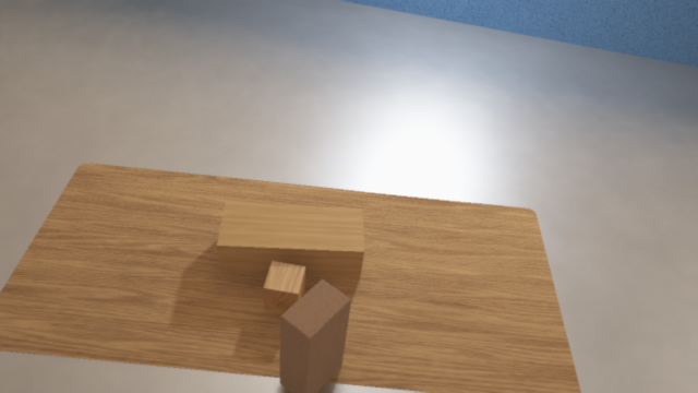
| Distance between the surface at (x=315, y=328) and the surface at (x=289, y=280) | 11.7 centimeters |
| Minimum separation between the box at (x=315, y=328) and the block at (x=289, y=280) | 3.8 centimeters |
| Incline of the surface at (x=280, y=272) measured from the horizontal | 0 degrees |
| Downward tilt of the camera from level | 43 degrees |
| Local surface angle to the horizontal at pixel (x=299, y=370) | 90 degrees |
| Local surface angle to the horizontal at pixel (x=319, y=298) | 0 degrees |
